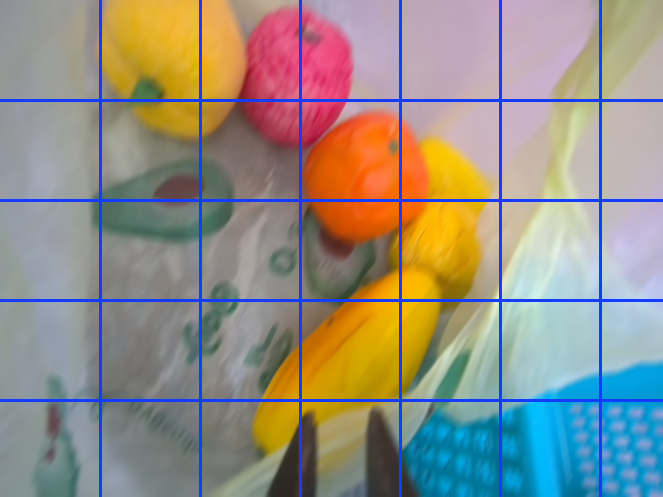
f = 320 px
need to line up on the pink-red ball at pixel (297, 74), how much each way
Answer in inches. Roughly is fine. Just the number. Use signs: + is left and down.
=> [1, -4]
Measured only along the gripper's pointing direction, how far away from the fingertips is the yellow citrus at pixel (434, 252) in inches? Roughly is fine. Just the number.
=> 4
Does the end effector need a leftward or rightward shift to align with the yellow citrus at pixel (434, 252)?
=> right
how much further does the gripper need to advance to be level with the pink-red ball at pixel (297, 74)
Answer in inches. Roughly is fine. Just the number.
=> 5
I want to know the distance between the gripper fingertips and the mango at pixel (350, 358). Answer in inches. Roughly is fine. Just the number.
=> 2
